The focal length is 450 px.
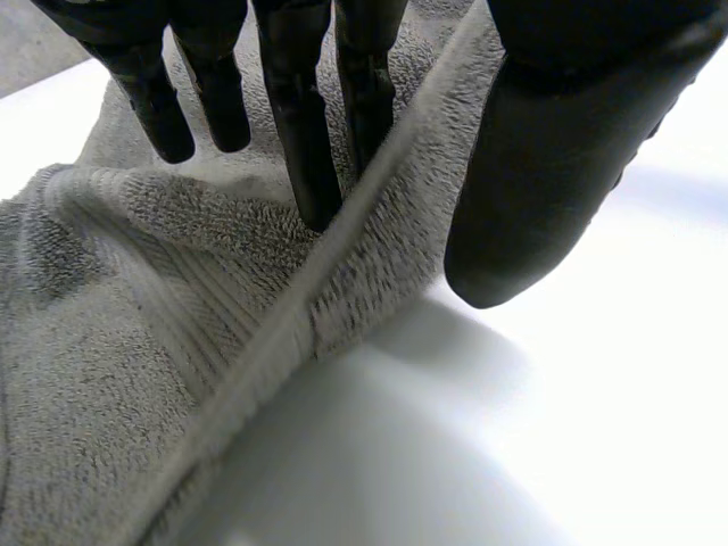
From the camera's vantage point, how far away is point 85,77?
0.550 meters

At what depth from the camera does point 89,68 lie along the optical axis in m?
0.575

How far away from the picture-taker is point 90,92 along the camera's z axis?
0.507m

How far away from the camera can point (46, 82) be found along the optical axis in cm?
57.5
